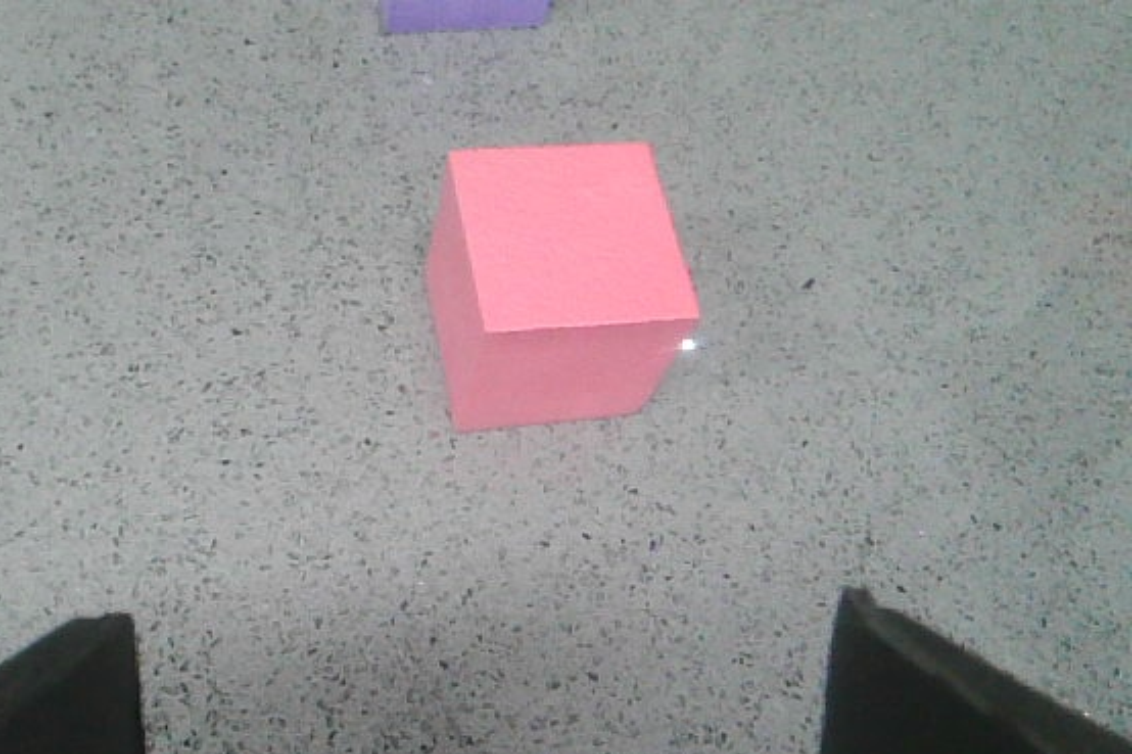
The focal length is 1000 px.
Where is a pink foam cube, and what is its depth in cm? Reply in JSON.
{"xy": [562, 295], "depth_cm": 26.1}
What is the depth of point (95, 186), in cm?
32.1
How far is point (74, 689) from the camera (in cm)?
8.5
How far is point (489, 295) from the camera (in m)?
0.26
